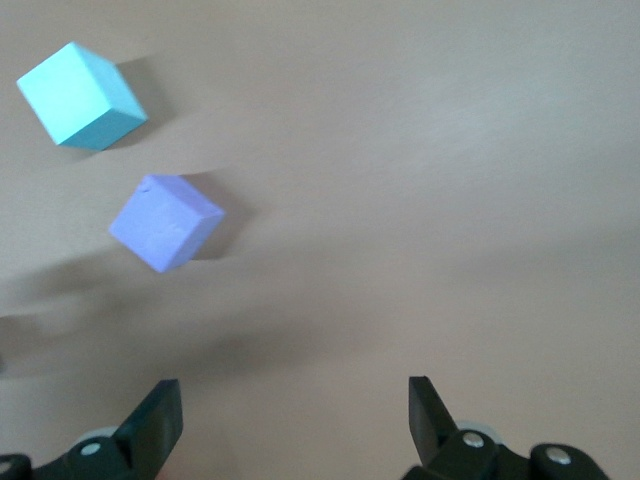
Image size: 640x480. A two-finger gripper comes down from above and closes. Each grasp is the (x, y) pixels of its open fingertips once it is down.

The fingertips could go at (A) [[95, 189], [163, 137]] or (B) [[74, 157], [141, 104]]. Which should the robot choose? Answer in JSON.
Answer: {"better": "B", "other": "misses"}

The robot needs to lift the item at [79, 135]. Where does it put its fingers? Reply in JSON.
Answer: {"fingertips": [[67, 151], [127, 76]]}

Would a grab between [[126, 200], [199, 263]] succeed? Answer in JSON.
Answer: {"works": true}

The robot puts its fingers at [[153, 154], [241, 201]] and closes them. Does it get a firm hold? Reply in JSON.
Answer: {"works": false, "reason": "slips"}

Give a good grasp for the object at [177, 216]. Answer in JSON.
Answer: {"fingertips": [[129, 194], [210, 250]]}

